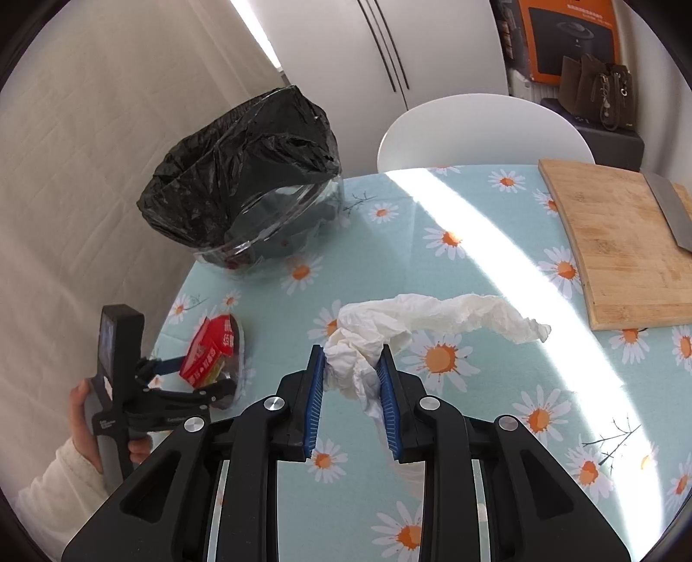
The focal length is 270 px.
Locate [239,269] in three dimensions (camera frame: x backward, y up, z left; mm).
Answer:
(-336, 25, 141)

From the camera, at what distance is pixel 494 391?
0.177 m

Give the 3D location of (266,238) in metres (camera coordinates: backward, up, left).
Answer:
(-0.273, 0.052, 0.084)

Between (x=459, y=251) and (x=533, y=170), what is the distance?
0.199m

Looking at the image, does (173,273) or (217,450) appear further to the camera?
(173,273)

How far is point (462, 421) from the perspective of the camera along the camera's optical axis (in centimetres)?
6.5

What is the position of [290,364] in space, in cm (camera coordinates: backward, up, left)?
(-26.0, -7.8, 5.5)

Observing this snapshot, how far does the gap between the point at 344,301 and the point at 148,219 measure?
0.790 feet

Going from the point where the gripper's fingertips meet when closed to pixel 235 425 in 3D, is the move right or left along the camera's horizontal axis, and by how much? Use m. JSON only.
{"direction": "left", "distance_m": 0.035}

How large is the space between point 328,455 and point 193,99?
945 millimetres

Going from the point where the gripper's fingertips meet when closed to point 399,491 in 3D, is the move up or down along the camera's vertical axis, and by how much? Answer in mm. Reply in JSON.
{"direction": "down", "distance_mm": 122}

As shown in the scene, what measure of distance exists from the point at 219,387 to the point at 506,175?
44.1cm

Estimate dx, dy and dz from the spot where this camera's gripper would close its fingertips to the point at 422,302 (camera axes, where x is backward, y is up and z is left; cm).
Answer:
(-0.4, 2.9, -3.9)

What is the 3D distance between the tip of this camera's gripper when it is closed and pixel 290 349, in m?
0.155

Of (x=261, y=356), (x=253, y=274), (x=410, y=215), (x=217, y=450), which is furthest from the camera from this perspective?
(x=253, y=274)

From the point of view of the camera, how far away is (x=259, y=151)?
0.618 feet

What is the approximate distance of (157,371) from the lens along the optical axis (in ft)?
0.820

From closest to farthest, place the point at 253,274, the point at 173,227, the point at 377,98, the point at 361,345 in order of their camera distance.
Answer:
the point at 361,345 → the point at 173,227 → the point at 253,274 → the point at 377,98

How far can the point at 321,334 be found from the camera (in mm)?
267

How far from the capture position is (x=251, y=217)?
241 mm

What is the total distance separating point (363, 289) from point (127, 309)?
0.234 meters

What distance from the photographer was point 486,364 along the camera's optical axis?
0.191 metres

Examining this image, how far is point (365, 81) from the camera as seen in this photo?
0.944 meters

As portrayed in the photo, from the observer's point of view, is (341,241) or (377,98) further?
(377,98)

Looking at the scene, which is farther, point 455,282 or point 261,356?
point 261,356

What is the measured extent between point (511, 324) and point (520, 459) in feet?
0.355

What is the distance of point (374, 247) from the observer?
12.13 inches
